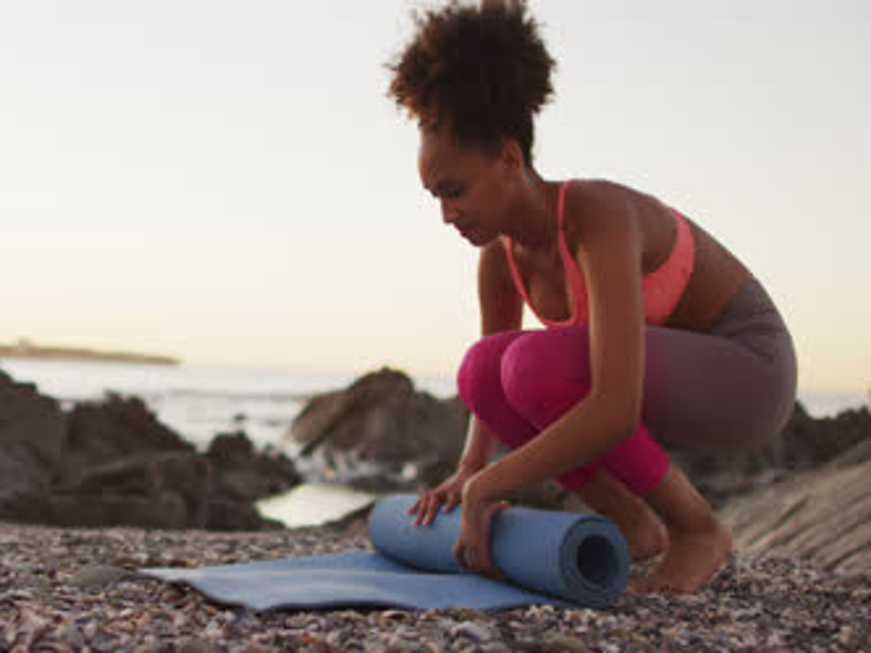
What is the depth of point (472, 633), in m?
2.73
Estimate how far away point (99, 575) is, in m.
3.64
